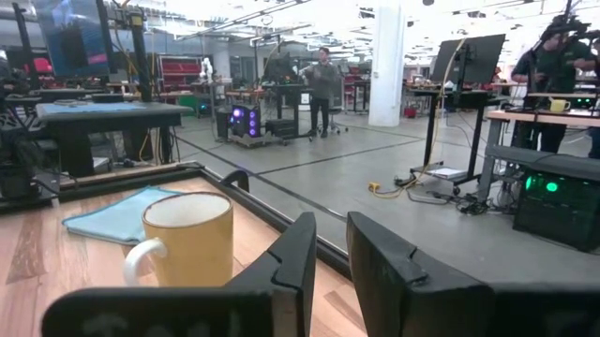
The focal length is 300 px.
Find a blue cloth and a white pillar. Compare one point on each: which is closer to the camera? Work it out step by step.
Blue cloth: at (113, 225), depth ≈ 52.9 cm
White pillar: at (390, 18), depth ≈ 483.8 cm
Depths: 52.9 < 483.8
Closer to the camera: blue cloth
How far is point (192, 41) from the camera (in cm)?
517.3
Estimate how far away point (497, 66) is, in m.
2.725
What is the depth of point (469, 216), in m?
2.498
